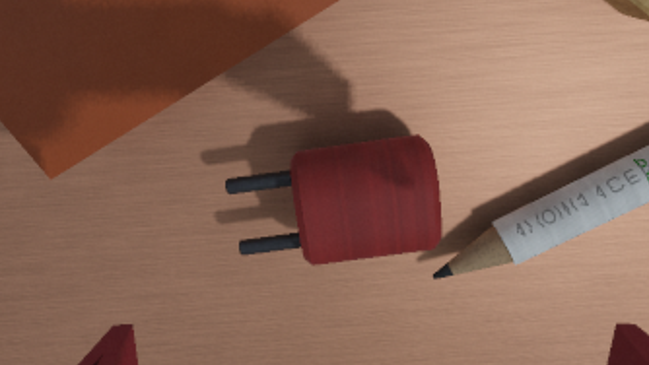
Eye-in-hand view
**Question:** Break down the path from the hand to the marker into its three gripper-frame parts.
A. right: 72 mm; up: 2 mm; forward: 64 mm
B. left: 72 mm; up: 2 mm; forward: 64 mm
**Answer:** A. right: 72 mm; up: 2 mm; forward: 64 mm

**Question:** How much should the end effector move right or left, up or down, and forward or back to get to the plug?
**Answer:** left: 0 mm; up: 6 mm; forward: 51 mm

**Question:** What's the distance to the spot at x=428, y=311 from the camera position?
A. 89 mm
B. 191 mm
C. 406 mm
**Answer:** B. 191 mm

